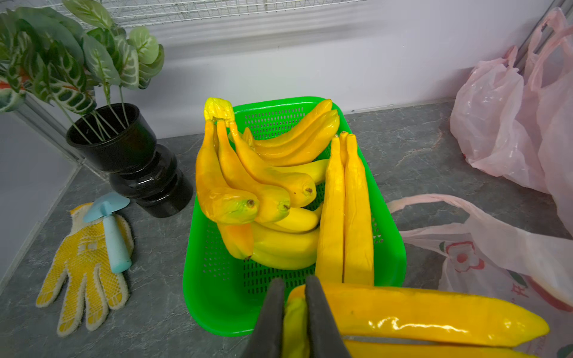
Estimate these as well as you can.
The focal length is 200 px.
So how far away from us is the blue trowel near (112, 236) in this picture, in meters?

approx. 0.343 meters

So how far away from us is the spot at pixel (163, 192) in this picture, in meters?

approx. 0.360 meters

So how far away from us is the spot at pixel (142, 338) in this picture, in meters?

approx. 0.285 meters

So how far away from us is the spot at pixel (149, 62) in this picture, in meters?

approx. 0.280 meters

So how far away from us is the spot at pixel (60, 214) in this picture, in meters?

approx. 0.413 meters

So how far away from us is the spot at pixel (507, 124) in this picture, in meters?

approx. 0.356 meters

